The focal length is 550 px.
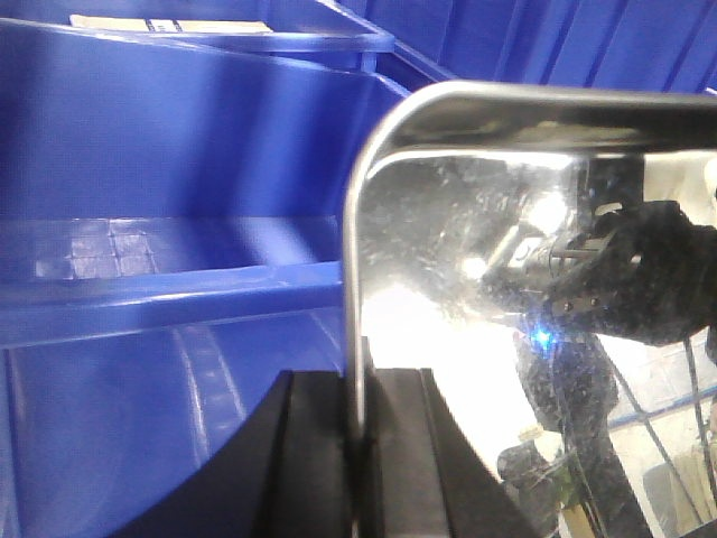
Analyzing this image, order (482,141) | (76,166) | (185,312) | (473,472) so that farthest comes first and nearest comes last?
(76,166) → (185,312) → (482,141) → (473,472)

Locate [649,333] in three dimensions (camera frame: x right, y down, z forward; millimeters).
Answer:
(106, 31, 197)

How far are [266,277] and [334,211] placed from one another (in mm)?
405

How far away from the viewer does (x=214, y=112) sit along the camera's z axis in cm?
51.1

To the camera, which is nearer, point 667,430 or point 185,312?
point 667,430

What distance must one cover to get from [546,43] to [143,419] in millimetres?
522

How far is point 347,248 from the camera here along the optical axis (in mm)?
128

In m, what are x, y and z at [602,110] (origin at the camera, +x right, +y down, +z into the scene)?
(0.076, -0.040, 0.165)

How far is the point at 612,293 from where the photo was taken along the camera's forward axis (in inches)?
7.36

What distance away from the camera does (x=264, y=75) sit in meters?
0.531

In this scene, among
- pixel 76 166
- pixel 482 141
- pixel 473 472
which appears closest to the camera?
pixel 473 472

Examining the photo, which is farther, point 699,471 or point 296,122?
point 296,122

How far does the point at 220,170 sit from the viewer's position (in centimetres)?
53.2

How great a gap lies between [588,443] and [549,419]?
0.017 metres

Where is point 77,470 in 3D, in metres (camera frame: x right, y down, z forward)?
(-0.133, 0.112, 0.278)

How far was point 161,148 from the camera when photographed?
49.6 cm

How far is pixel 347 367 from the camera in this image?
0.363 ft

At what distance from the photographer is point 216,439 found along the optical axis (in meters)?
0.308

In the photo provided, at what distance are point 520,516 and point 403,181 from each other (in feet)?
0.333

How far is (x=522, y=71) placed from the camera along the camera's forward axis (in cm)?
59.4

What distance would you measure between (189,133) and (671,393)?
0.425m

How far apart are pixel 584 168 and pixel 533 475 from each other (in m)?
0.097

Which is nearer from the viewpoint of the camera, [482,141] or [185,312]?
[482,141]
